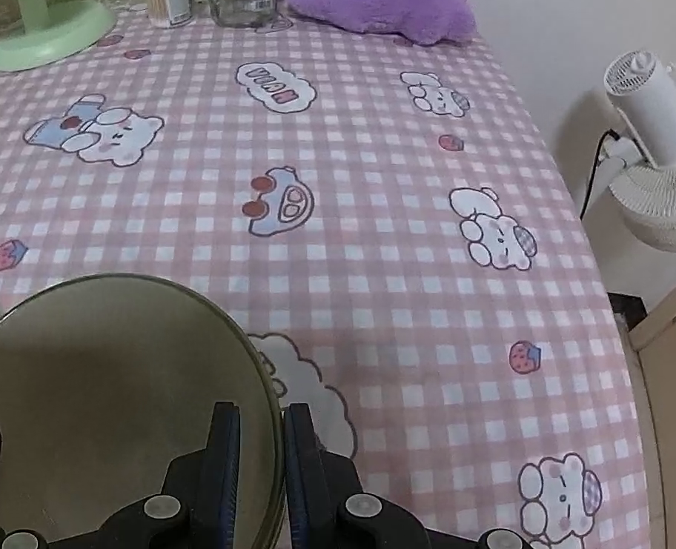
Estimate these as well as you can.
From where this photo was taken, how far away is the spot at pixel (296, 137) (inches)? about 14.1 in
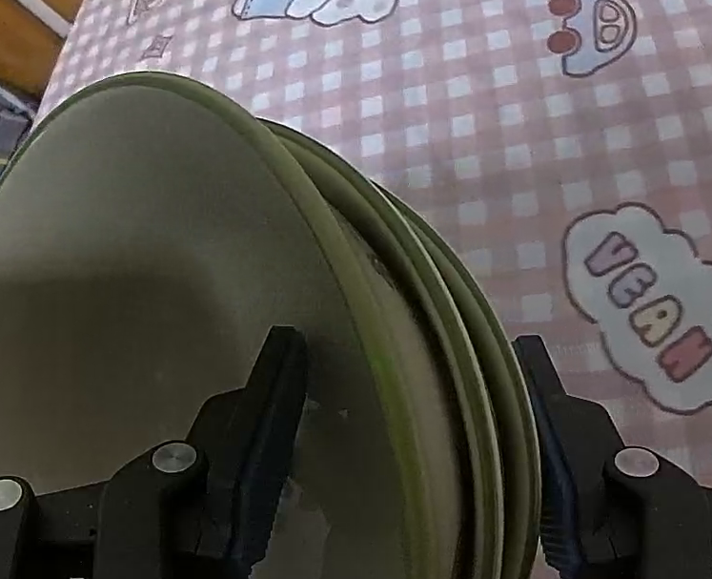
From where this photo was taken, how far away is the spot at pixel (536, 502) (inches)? about 3.1 in
